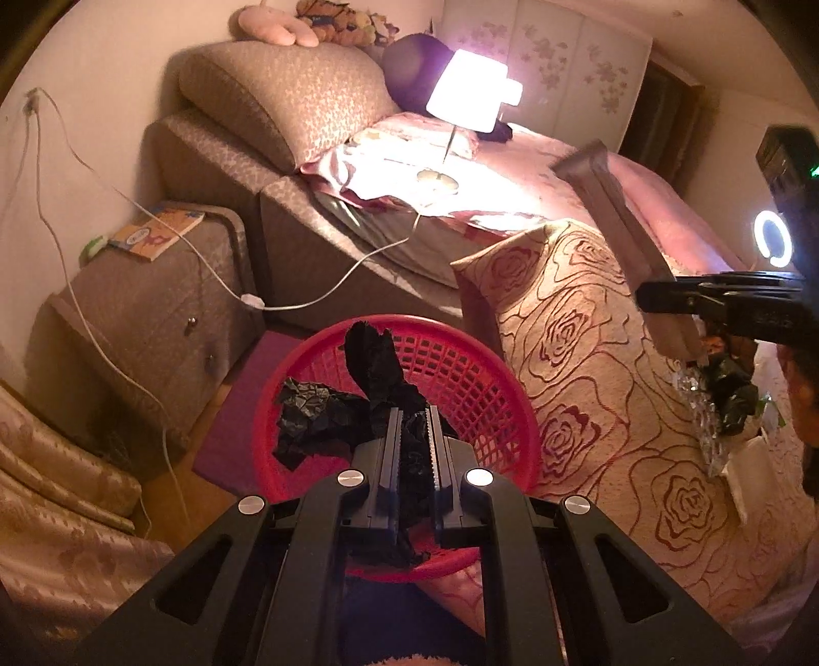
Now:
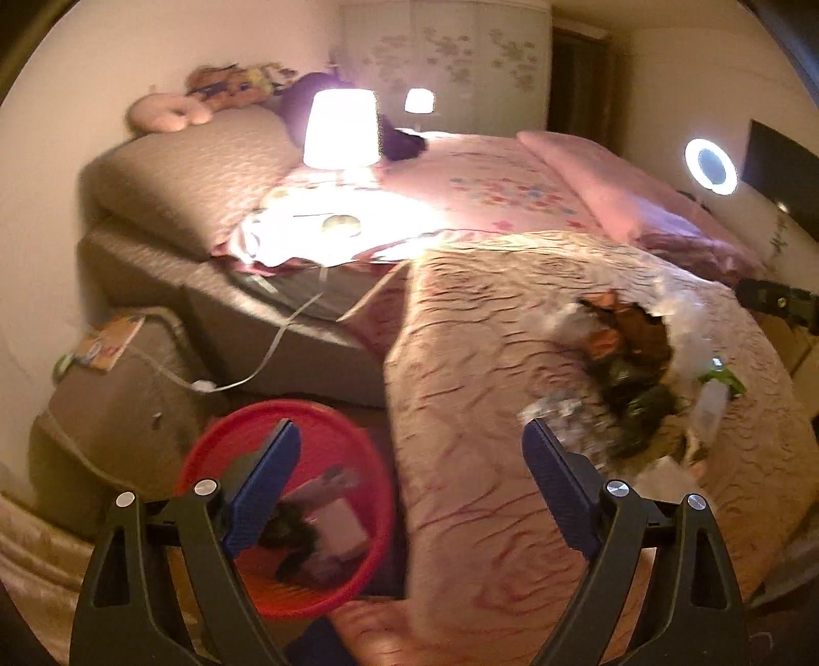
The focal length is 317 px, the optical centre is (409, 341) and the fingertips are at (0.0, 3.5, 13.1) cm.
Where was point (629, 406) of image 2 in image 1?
[731, 396]
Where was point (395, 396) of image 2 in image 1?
[528, 346]
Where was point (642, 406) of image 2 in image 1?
[741, 397]
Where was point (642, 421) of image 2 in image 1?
[740, 410]
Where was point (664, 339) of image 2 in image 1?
[753, 355]
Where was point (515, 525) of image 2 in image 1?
[671, 469]
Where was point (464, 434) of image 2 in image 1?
[637, 383]
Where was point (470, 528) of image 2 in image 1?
[649, 464]
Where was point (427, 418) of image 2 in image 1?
[607, 362]
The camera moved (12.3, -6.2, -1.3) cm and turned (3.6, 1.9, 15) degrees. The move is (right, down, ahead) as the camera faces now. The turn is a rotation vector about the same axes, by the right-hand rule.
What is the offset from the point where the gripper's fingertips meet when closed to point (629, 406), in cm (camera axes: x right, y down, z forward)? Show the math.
Match in image 1: (731, 396)
Lens distortion: too large to triangulate
Depth by eye: about 17.9 cm
Right of the camera: about 15.4 cm
Down from the camera: about 4.6 cm
Offset = (right, down, depth) - fingertips = (15.4, 4.6, 17.9) - (0.0, 3.5, 13.1) = (15.4, 1.1, 4.8) cm
Between the fingers? no
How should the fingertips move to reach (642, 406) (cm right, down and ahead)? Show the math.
Match in image 1: (741, 397)
Lens distortion: too large to triangulate
Depth by eye: about 17.0 cm
Right of the camera: about 15.9 cm
Down from the camera: about 4.5 cm
Offset = (right, down, depth) - fingertips = (15.9, 4.5, 17.0) - (0.0, 3.5, 13.1) = (15.9, 1.0, 3.9) cm
Between the fingers? no
